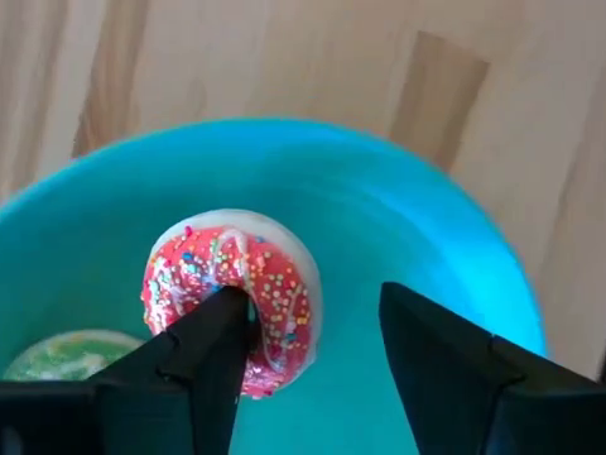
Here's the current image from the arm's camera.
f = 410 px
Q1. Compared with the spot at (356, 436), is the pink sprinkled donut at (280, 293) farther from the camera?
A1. No

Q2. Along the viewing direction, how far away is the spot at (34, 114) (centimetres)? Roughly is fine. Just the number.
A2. 11

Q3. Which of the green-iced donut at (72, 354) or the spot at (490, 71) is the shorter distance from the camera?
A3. green-iced donut at (72, 354)

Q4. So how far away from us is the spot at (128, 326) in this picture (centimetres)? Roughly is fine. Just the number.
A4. 12

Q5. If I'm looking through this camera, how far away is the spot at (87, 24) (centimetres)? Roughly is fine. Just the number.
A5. 11

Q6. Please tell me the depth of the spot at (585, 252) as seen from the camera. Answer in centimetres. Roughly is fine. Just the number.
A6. 18

